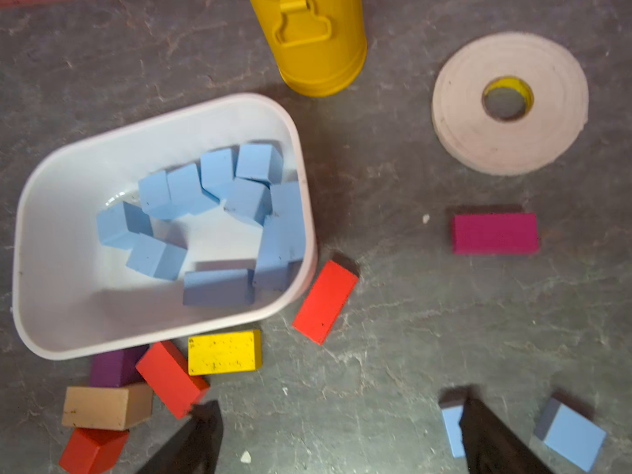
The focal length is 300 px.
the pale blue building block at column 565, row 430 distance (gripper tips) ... 20 centimeters
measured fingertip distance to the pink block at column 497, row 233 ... 20 centimeters
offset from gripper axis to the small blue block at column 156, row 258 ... left: 16 centimeters / down: 3 centimeters
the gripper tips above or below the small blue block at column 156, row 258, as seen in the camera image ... below
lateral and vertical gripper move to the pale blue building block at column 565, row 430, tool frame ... right: 15 centimeters / down: 10 centimeters
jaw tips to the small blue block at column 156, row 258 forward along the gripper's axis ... 16 centimeters
